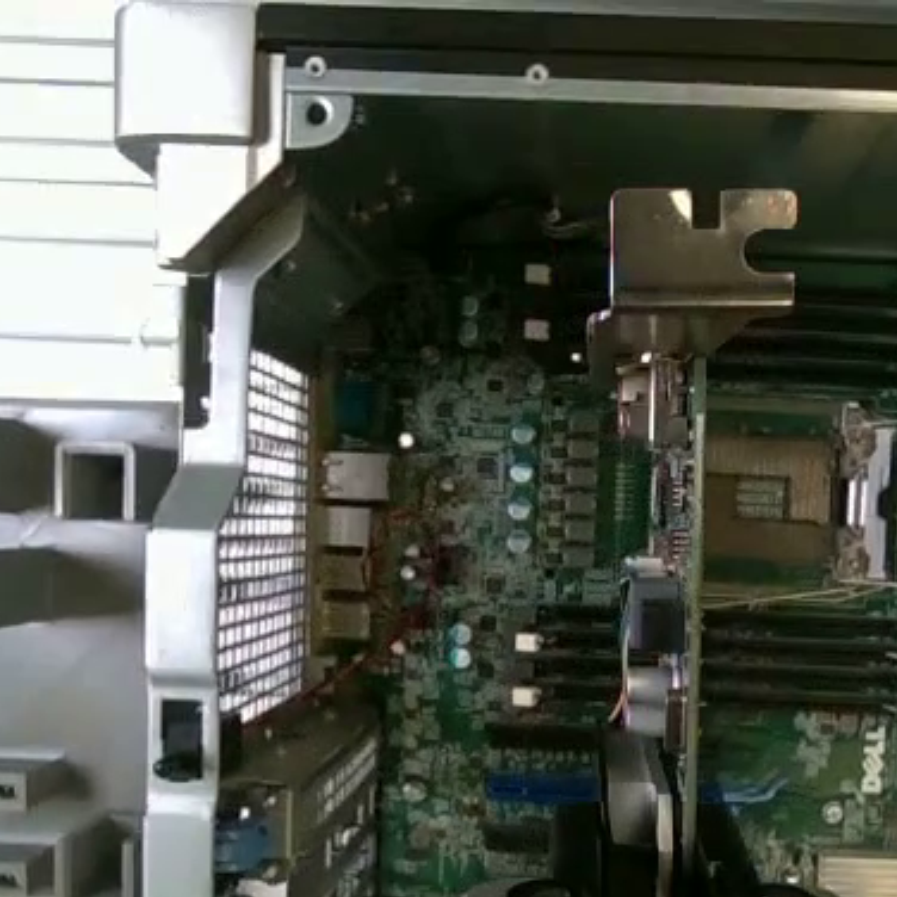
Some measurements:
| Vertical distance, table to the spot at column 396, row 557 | 1.7 centimeters |
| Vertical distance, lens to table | 37.6 centimeters |
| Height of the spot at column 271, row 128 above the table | 16.4 centimeters |
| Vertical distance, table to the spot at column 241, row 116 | 16.7 centimeters |
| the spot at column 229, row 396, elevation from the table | 15.1 centimeters |
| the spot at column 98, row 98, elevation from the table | 0.0 centimeters |
